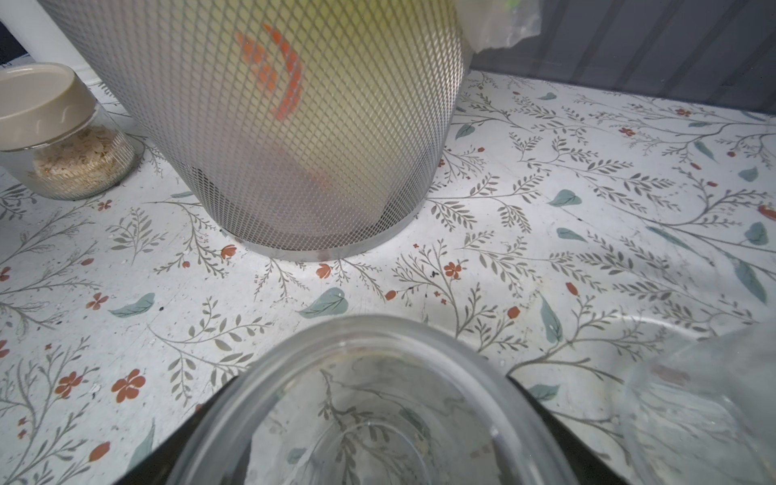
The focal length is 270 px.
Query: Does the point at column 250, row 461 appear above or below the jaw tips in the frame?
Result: below
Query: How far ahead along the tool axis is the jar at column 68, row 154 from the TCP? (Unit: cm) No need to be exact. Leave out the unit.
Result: 16
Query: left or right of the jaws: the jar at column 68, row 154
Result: left
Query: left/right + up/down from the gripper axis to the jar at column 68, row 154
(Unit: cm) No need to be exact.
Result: left by 25 and up by 5
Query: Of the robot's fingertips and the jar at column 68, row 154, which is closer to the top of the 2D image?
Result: the jar at column 68, row 154
